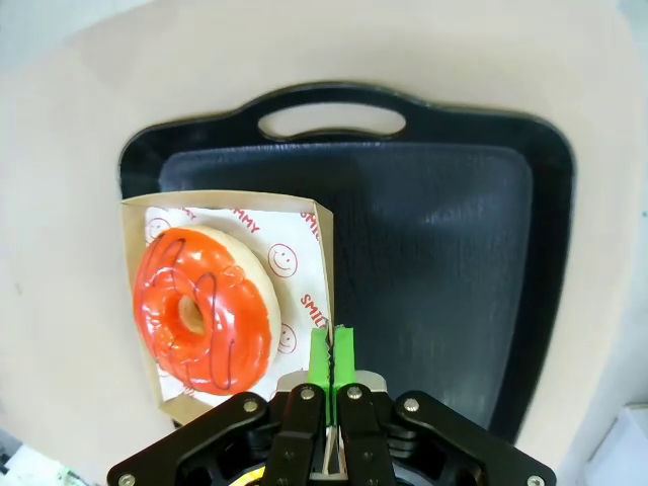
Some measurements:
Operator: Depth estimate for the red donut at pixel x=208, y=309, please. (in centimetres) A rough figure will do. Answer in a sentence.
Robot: The camera is separated from the red donut at pixel x=208, y=309 by 16 centimetres.
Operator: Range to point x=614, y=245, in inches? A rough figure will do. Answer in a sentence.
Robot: Along the camera's viewing axis, point x=614, y=245 is 8 inches out.
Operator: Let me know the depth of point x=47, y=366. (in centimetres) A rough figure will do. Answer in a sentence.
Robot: Point x=47, y=366 has a depth from the camera of 34 centimetres.
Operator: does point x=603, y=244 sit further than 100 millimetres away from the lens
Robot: yes
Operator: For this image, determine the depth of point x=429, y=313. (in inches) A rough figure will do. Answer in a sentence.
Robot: Relative to the camera, point x=429, y=313 sits at a depth of 9 inches.
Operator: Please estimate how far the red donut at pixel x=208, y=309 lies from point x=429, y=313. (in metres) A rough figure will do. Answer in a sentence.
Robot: The Euclidean distance from the red donut at pixel x=208, y=309 to point x=429, y=313 measures 0.15 metres.
